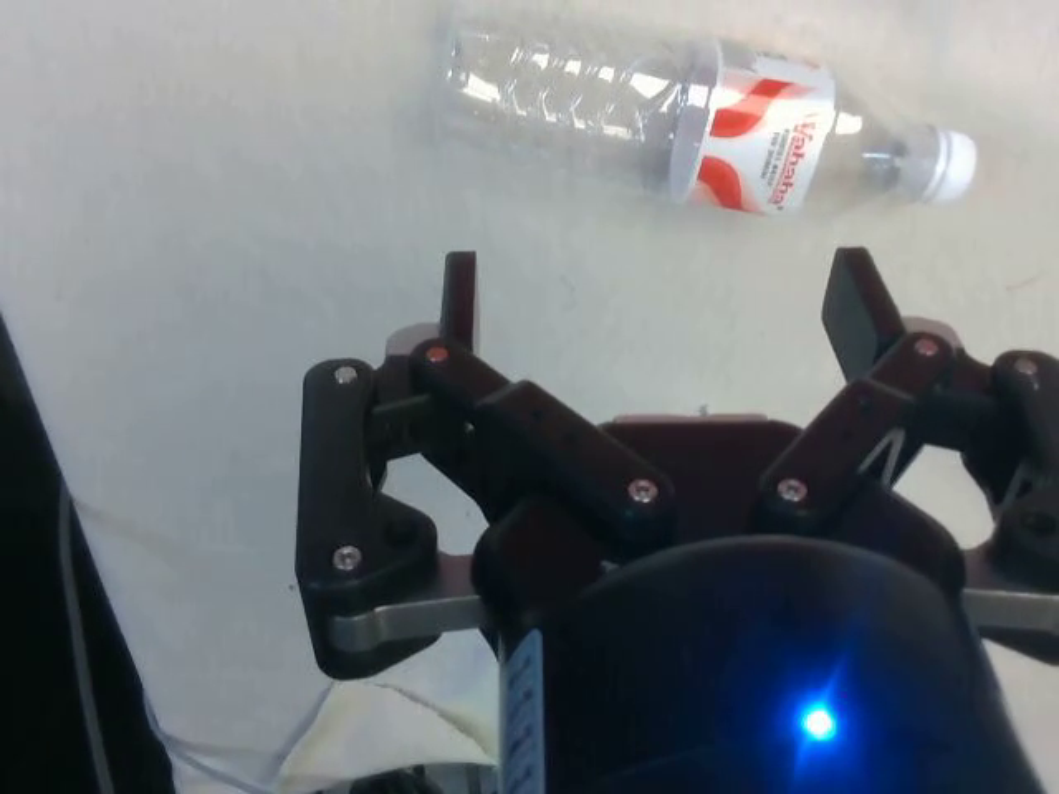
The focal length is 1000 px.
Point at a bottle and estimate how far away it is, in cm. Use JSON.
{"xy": [730, 124], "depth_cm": 40.3}
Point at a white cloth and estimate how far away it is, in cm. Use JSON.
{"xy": [234, 205], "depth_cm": 49.3}
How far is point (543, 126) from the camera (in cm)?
46.3
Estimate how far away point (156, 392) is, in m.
0.558
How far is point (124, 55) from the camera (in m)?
0.453
